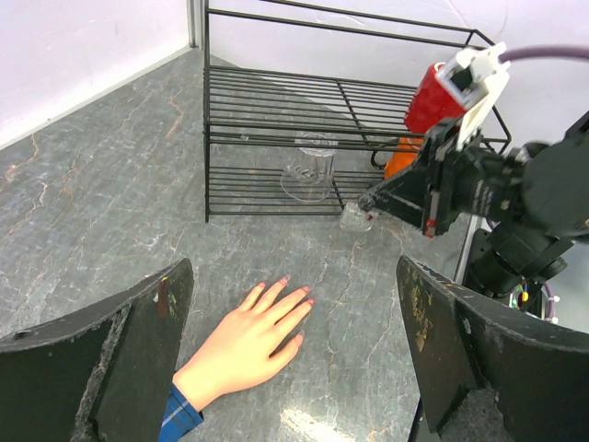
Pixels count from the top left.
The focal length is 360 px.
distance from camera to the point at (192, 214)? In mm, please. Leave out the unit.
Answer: 542
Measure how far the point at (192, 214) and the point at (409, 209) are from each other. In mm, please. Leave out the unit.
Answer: 324
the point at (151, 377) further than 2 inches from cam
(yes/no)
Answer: Yes.
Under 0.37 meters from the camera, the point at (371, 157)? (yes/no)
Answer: No.
